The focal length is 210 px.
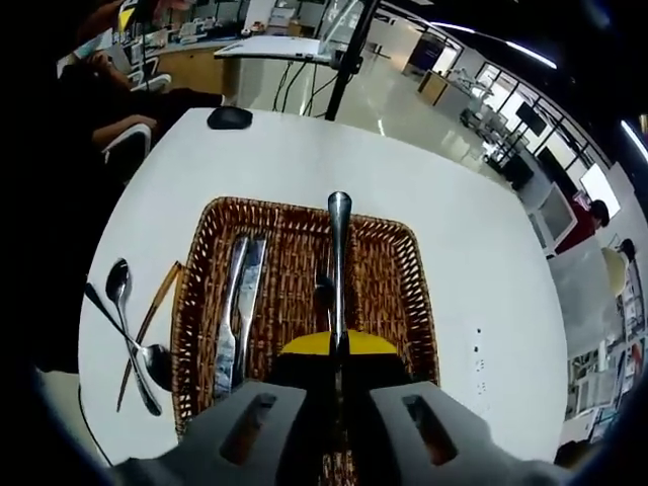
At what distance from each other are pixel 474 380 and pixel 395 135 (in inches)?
105.37

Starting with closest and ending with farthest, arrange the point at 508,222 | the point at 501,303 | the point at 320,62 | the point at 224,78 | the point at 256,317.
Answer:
1. the point at 256,317
2. the point at 501,303
3. the point at 320,62
4. the point at 508,222
5. the point at 224,78

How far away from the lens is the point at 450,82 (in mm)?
3391

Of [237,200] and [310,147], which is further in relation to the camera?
[310,147]

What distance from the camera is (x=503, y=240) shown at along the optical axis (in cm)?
43.3

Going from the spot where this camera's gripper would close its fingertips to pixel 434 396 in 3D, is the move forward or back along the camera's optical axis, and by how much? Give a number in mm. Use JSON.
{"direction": "back", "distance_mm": 80}

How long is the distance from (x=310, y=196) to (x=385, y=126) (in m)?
2.63

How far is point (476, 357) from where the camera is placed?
0.794 ft

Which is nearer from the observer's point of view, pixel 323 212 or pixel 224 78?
pixel 323 212

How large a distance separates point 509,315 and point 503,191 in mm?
533

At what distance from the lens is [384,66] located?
17.017 ft

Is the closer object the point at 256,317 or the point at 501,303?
the point at 256,317

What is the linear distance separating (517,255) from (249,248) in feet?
2.07

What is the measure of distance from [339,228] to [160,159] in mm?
371

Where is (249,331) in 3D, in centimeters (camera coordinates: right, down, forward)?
(-8.9, 10.0, 19.1)

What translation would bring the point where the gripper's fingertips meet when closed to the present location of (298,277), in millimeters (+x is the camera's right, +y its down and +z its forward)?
(-55, -6, 112)

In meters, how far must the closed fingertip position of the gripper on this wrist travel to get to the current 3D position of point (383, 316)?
0.13

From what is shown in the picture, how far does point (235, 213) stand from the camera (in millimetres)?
230

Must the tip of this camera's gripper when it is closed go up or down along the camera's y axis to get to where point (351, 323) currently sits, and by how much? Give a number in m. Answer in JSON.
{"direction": "down", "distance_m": 0.036}

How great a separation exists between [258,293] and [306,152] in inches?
10.58

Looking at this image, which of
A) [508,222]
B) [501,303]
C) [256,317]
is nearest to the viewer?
[256,317]

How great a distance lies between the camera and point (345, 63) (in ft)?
1.51

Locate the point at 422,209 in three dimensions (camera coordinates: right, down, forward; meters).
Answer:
(0.164, -0.050, 0.380)

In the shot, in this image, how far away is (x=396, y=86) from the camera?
157.98 inches

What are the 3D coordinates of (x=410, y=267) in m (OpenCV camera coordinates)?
(0.094, 0.041, 0.257)

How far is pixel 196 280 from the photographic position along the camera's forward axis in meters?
0.18

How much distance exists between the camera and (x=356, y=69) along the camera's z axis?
19.10 inches
